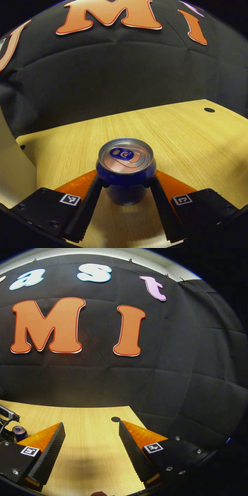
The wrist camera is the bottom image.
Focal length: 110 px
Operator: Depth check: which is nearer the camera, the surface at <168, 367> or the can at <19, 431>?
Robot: The can at <19, 431>
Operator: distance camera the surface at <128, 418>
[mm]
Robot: 661 mm
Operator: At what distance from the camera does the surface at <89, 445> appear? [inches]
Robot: 14.9 in
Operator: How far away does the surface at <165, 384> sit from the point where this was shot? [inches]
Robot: 31.4 in
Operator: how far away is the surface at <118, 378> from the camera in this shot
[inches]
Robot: 25.8 in
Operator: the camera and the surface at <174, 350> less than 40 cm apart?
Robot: No
